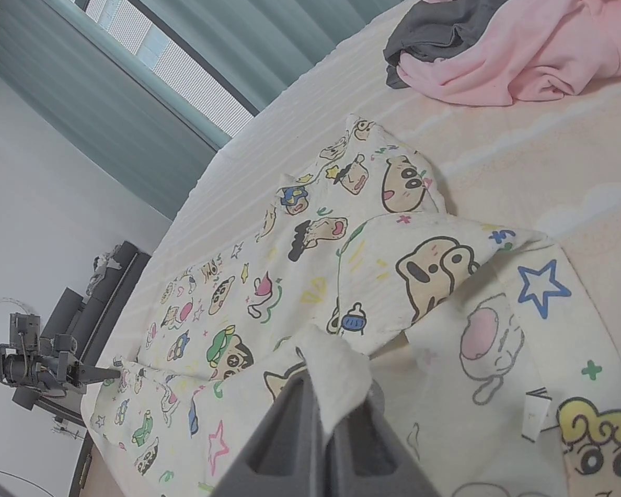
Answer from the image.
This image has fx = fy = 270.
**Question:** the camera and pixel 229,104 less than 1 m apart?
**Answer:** Nope

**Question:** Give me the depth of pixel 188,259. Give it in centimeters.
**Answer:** I'd say 55.5 cm.

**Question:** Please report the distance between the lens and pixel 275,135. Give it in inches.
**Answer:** Looks like 26.1 in.

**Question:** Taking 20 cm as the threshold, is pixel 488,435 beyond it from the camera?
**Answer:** Nope

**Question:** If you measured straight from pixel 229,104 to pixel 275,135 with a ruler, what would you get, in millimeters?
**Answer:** They're about 1291 mm apart.

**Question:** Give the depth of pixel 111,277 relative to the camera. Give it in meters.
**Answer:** 1.987 m from the camera.

